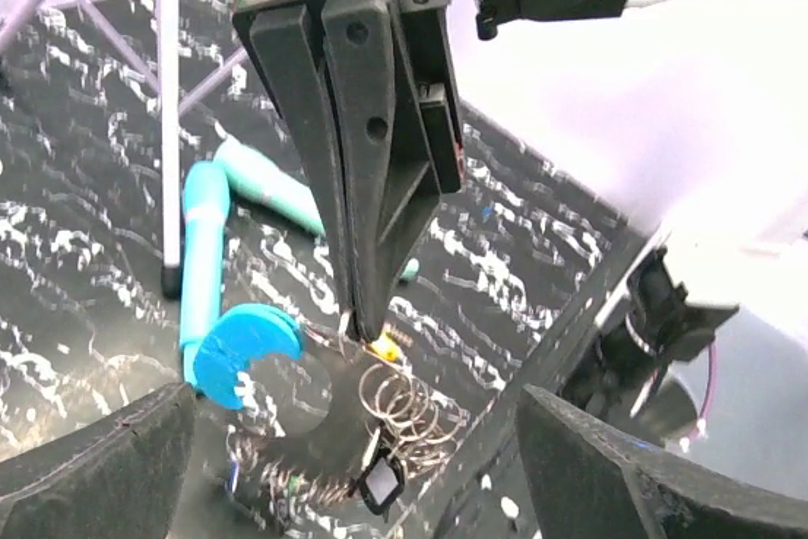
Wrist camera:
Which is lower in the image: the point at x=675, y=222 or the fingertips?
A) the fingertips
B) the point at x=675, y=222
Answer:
A
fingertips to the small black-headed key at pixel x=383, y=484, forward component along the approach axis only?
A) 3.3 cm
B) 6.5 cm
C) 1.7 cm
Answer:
A
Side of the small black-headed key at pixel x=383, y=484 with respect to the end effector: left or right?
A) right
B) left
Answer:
A
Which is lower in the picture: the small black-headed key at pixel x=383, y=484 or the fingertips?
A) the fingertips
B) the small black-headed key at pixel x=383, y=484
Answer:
B
